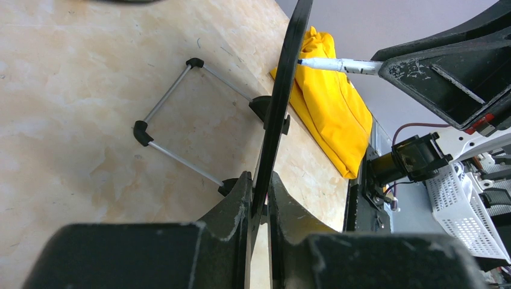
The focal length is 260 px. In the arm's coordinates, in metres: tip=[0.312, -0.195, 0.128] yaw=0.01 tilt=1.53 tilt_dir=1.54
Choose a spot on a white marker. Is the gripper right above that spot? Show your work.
White marker: pixel (346, 65)
Going straight down, the gripper lands at: (172, 232)
Error right in the picture ~ 0.039 m
Error up in the picture ~ 0.083 m
Picture right, in the arm's axes = (cos(yaw), sin(yaw)) = (cos(0.01), sin(0.01)) = (1.000, 0.010)
Picture up, in the arm's axes = (-sin(yaw), cos(yaw)) = (-0.010, 1.000)
Move = error right * picture right + error up * picture up = 0.039 * (1.000, 0.010) + 0.083 * (-0.010, 1.000) = (0.038, 0.083) m
Target = tip + move = (0.312, -0.195) + (0.038, 0.083) = (0.350, -0.112) m
Distance to move = sqrt(0.038**2 + 0.083**2) = 0.091 m
Lined up (within 0.02 m)? 0.091 >= 0.02, so no
